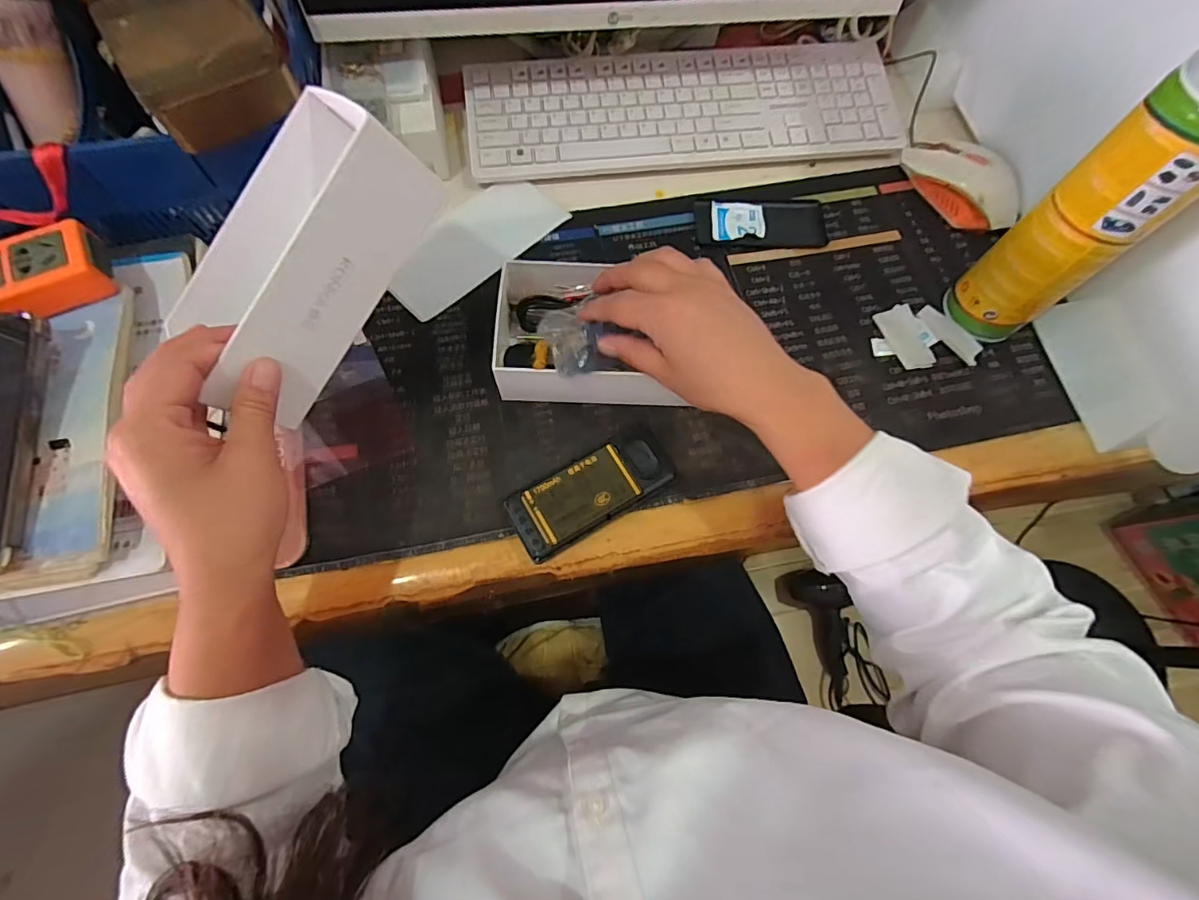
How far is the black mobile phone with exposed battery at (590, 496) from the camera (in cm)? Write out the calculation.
Endpoints: (516, 533), (663, 451)
Real size ≈ 12.5 cm
Size in the image = √((663 − 516)² + (533 − 451)²) = 168 px
Focal length ≈ 510 px
Distance = focal length × real size ÷ size in the image = 510 × 12.5 ÷ 168 = 37.9 cm
